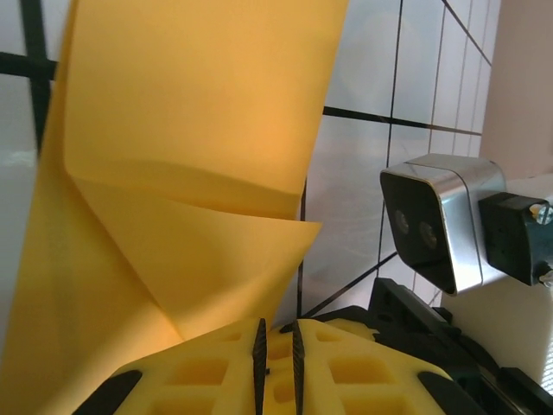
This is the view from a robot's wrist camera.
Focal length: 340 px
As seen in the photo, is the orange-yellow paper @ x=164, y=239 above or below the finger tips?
In the photo, the orange-yellow paper @ x=164, y=239 is above the finger tips.
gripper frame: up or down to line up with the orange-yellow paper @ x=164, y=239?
It's up in the gripper's frame.
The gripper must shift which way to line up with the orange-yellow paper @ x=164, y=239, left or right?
I'm going with left.
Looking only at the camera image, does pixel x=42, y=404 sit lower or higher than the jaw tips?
In the camera image, pixel x=42, y=404 appears lower than the jaw tips.
